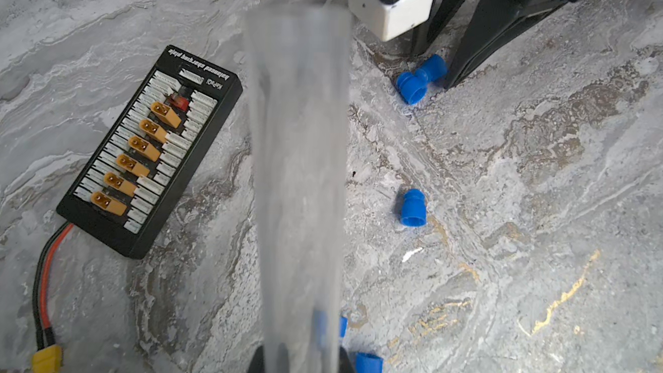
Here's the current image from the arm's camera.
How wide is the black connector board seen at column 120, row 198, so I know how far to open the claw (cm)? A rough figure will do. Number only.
7
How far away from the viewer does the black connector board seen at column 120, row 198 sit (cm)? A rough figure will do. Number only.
23
